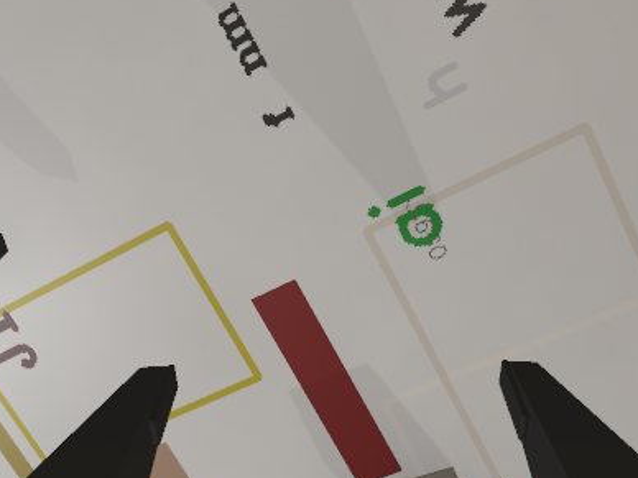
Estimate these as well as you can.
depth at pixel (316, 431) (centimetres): 19.3
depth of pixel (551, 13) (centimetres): 15.1
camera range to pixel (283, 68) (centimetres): 16.3
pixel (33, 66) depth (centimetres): 17.3
